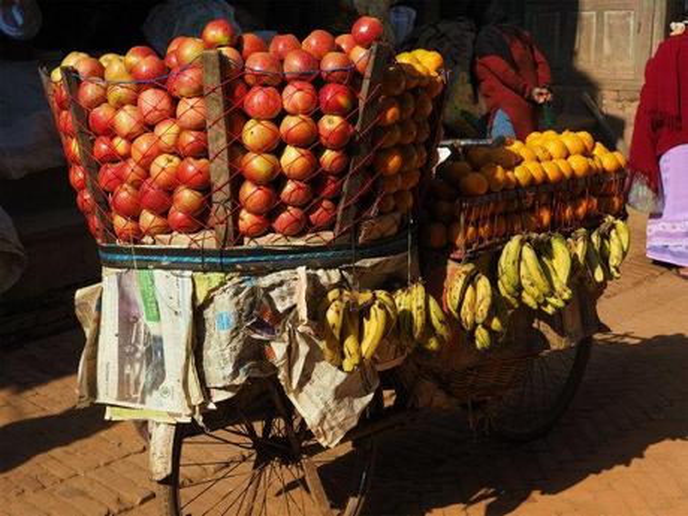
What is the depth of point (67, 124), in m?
3.122
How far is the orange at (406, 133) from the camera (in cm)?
312.3
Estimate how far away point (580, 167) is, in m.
3.972
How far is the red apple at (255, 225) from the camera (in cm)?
289.3
